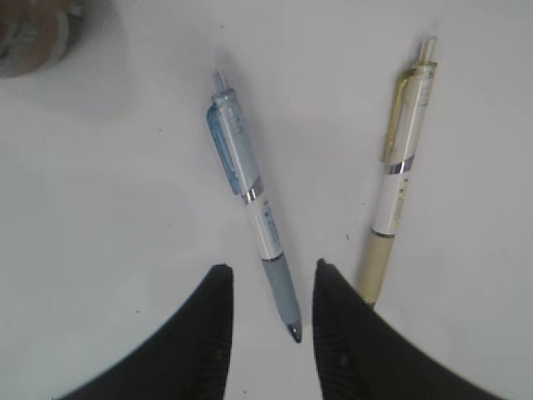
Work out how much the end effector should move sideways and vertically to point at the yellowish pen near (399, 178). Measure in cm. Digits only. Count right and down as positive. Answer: (6.1, -0.5)
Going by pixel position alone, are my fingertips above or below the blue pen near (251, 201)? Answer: below
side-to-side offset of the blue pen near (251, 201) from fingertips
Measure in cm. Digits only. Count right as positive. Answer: -1.1
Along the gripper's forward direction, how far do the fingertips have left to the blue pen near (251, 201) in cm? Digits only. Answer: 8.0
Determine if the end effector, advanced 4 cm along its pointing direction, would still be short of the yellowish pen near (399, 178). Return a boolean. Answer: true
